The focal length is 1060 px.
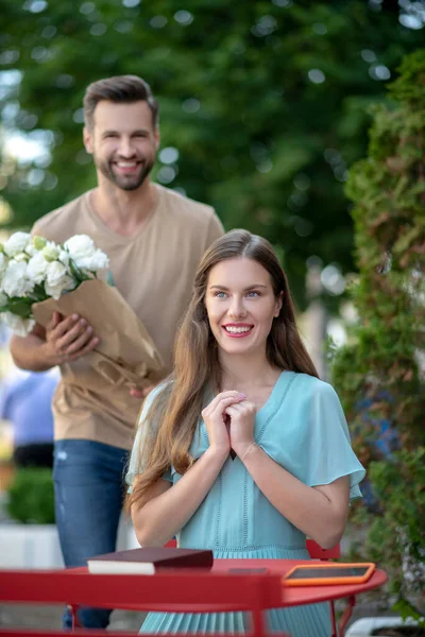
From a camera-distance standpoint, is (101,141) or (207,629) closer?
(207,629)

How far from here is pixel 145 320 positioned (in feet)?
13.6

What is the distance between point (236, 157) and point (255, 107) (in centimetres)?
51

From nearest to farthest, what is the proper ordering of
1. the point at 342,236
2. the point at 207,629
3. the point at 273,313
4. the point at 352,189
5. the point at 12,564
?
the point at 207,629 → the point at 273,313 → the point at 352,189 → the point at 12,564 → the point at 342,236

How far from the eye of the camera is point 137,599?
1.90 m

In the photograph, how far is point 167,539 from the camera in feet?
9.41

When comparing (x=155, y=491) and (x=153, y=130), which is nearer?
(x=155, y=491)

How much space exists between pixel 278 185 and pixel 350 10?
1.42m

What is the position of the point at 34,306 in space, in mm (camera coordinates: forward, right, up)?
(3918, -656, 45)

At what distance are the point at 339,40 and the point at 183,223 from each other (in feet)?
13.8

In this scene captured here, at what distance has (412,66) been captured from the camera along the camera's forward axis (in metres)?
4.48

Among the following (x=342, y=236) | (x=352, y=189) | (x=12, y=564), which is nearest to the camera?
(x=352, y=189)

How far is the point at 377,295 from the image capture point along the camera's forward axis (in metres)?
4.48

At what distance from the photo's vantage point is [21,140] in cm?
1035

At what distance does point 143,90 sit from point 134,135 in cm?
19

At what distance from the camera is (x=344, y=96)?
8281 mm

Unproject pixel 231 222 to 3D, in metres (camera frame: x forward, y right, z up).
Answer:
(8.33, 0.15, 0.75)

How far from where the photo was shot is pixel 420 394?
4418 millimetres

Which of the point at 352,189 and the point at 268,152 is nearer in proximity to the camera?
the point at 352,189

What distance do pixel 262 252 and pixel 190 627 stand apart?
107 centimetres

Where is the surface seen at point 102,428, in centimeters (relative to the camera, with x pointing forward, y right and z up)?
(407, -42, -42)

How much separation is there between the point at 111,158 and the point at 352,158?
4.21m

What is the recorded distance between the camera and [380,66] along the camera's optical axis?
318 inches
